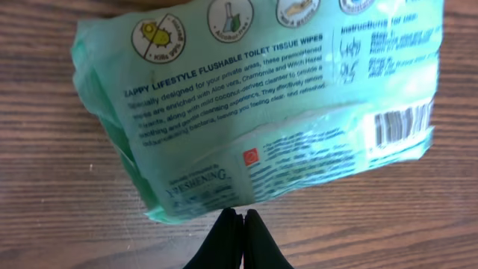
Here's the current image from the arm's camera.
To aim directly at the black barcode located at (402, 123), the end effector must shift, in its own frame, up.
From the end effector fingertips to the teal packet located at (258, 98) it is 5 centimetres.
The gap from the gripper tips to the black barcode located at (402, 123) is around 7 centimetres.
